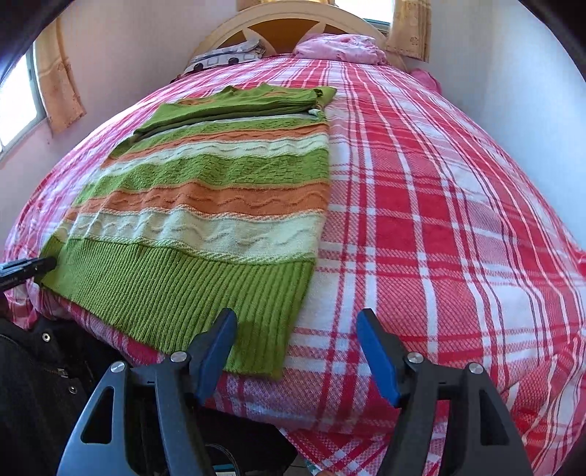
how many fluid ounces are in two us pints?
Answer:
there are 32 us fluid ounces in two us pints.
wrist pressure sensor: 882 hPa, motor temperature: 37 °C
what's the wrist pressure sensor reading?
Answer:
the wrist pressure sensor reads 882 hPa.
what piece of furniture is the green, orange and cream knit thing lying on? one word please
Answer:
bed
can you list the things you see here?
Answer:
there's a bed with a red and white cover, a striped knit item, a curved headboard, a pillow, curtains and some black gripper parts.
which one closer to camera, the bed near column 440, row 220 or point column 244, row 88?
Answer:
the bed near column 440, row 220
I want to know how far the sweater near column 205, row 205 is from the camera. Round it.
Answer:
approx. 0.19m
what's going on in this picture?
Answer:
a robot's black gripper is in front of a bed in a bedroom, with a green, orange and cream striped knit item spread out on it.
